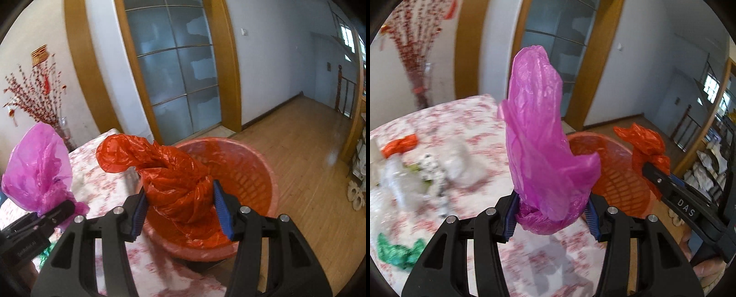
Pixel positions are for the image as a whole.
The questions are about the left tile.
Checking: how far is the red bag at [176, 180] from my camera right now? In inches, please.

3.9

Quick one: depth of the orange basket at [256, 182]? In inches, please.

11.1

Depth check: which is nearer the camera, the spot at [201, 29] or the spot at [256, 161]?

spot at [256, 161]

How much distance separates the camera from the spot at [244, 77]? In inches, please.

51.2

